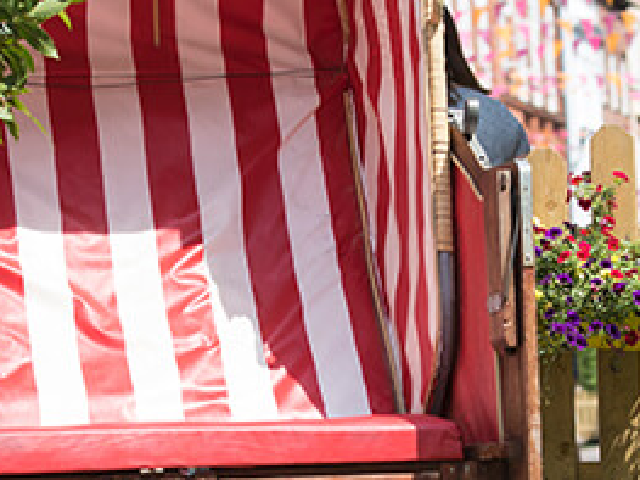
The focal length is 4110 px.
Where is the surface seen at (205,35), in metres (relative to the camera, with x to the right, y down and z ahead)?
(-0.38, -0.68, 13.61)

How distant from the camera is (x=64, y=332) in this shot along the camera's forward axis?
13.0 metres

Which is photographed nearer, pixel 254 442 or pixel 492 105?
pixel 254 442

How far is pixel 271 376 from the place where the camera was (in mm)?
12856

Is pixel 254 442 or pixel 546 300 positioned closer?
pixel 254 442

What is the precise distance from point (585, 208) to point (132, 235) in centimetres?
151

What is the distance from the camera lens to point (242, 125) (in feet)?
44.8

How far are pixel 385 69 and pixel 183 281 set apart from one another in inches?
47.2

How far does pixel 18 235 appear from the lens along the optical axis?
43.6 feet

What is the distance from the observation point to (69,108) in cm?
1360

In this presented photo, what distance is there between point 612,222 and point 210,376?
1358mm

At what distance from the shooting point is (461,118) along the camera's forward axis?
439 inches

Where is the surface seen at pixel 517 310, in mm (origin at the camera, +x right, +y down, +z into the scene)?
(463, 166, 9658)

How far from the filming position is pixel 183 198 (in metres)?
13.5

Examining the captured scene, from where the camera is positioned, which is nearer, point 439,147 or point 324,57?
point 439,147

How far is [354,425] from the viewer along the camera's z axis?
10.3 metres

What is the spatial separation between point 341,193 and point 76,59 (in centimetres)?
101

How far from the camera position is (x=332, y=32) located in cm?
1354

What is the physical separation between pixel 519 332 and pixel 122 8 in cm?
413

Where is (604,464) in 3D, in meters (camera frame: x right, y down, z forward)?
(0.90, 0.71, 12.95)

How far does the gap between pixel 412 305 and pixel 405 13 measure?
93cm
